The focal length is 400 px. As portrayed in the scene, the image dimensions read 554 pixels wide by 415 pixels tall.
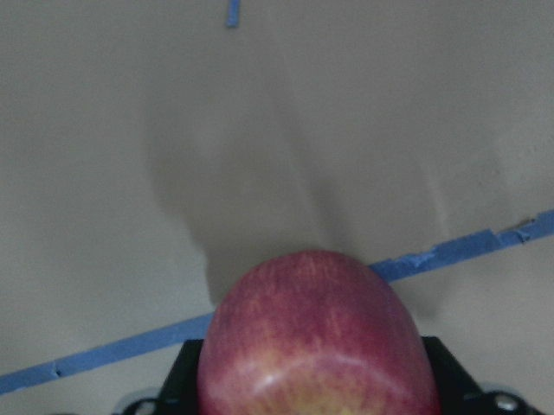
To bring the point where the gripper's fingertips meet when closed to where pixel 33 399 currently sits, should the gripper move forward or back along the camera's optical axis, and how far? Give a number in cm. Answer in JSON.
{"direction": "forward", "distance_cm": 2.8}

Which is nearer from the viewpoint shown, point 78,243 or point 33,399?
point 78,243

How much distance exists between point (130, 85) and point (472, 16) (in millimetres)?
109

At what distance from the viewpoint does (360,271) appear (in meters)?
0.136

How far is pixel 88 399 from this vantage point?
0.185 metres

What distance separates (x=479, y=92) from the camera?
12.7 cm

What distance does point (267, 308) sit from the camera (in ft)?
0.382

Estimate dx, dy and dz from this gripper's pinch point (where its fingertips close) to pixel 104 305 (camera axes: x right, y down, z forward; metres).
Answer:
(-0.083, -0.017, 0.005)

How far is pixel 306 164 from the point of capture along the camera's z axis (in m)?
0.139

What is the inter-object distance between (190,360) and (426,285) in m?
0.090

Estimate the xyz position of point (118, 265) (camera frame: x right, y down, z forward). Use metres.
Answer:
(-0.063, 0.023, 0.158)

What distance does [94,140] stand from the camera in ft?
0.460

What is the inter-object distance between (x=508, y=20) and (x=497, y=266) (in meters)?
0.084

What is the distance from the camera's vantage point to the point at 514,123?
0.425 feet

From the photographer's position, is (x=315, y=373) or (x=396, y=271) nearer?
(x=315, y=373)

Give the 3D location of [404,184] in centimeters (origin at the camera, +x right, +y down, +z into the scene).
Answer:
(4.3, -0.8, 13.9)

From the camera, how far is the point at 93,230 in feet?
0.502

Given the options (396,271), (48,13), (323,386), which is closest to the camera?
(323,386)

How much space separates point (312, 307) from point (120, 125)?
0.290 ft

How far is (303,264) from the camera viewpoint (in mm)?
131

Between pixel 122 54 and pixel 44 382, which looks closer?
pixel 122 54

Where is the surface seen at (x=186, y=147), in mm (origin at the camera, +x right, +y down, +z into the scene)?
(-32, -21, 139)

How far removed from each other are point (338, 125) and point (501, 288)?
88mm

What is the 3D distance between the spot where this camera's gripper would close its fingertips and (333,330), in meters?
0.058

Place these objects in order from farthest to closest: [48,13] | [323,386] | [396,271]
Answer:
[396,271]
[48,13]
[323,386]

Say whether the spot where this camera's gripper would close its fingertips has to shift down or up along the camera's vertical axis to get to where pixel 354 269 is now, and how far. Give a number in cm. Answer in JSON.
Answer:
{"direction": "up", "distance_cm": 3.7}
